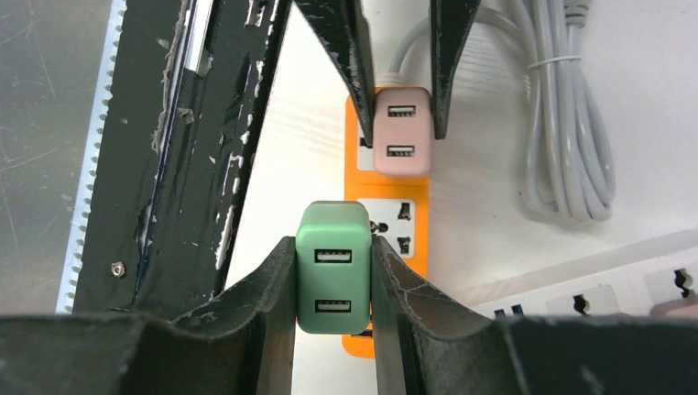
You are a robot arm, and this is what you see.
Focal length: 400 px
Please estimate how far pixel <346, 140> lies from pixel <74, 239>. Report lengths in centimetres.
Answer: 23.0 cm.
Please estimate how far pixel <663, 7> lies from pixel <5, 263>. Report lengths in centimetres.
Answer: 48.9 cm.
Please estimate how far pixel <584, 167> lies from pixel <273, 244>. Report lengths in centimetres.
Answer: 19.2 cm.
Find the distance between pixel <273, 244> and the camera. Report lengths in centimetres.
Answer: 27.3 cm.
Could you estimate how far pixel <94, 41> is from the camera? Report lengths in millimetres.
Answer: 286 mm.
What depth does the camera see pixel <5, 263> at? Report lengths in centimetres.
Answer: 30.9 cm.
